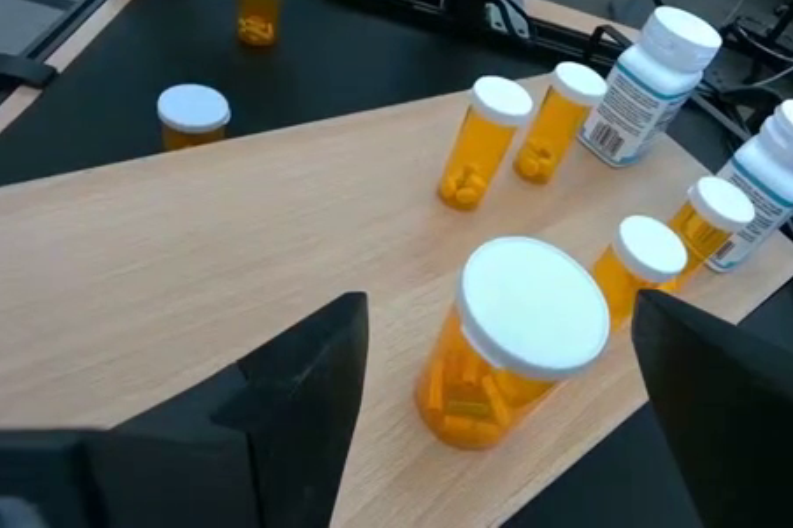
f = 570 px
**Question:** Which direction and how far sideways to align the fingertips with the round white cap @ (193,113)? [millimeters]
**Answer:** left: 181mm

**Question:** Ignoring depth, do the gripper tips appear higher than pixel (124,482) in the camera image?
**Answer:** yes

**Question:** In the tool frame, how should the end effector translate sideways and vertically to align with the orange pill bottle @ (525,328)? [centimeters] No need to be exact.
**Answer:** right: 1cm, then down: 3cm

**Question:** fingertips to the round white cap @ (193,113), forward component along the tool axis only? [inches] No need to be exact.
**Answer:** 11in

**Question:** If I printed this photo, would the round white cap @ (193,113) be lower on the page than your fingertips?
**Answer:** no

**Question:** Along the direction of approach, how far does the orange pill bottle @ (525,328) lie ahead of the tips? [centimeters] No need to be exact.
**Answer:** 4cm

